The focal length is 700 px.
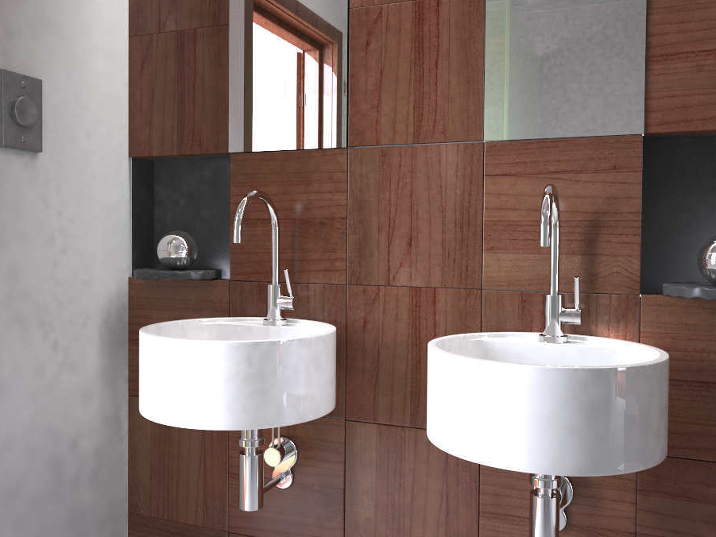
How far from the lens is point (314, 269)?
5.48ft

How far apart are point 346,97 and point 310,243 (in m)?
0.35

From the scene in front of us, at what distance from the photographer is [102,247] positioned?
178cm

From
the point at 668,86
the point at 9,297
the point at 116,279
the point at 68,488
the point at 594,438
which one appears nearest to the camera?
the point at 594,438

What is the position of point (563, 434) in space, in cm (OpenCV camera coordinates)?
(31, 25, 108)

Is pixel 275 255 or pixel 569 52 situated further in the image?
pixel 275 255

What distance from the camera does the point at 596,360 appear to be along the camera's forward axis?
4.49 ft

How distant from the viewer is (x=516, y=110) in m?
1.48

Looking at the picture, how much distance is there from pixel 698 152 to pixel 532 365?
27.6 inches

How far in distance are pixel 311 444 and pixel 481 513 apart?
0.42 metres

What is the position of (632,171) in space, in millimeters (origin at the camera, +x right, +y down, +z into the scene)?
(545, -192, 1409)

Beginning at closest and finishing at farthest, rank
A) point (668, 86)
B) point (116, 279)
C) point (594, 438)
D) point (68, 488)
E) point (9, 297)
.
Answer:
point (594, 438)
point (668, 86)
point (9, 297)
point (68, 488)
point (116, 279)

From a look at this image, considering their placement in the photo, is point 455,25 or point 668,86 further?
point 455,25

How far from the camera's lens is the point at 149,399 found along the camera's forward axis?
4.52 feet

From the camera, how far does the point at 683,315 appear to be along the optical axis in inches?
54.5

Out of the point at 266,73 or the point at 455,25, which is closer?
the point at 455,25

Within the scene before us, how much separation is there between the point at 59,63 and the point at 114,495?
43.1 inches

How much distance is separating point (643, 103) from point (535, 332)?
505 millimetres

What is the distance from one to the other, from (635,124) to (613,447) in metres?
0.66

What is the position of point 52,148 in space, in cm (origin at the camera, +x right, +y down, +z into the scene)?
(-71, -28, 161)

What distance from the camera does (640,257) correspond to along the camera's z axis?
1.41 m

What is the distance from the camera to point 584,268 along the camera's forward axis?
1449 millimetres

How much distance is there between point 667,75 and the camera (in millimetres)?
1381
